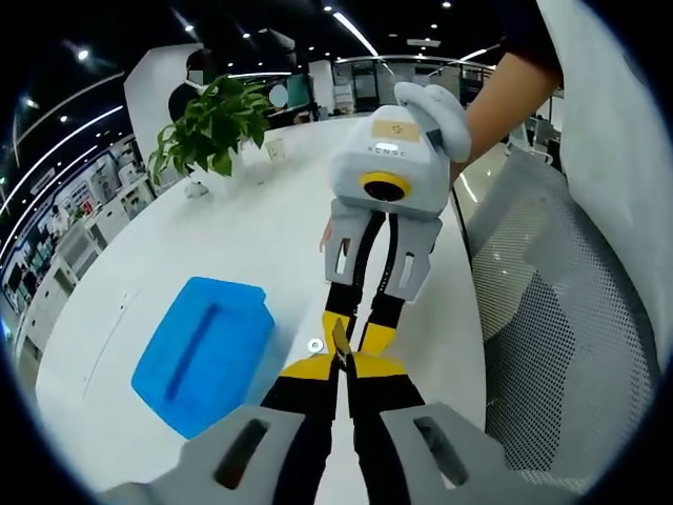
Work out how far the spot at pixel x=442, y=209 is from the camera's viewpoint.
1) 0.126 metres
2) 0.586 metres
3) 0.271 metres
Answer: 1
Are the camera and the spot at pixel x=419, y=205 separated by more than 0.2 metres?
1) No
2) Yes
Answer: 1
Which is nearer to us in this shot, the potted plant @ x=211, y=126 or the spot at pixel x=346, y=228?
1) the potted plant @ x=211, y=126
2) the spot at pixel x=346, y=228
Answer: 2
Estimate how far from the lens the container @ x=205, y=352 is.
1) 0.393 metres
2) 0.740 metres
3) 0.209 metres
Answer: 3
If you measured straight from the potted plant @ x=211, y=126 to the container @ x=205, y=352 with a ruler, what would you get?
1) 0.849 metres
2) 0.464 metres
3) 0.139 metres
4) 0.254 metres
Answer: 2
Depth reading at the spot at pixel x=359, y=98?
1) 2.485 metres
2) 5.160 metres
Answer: 2
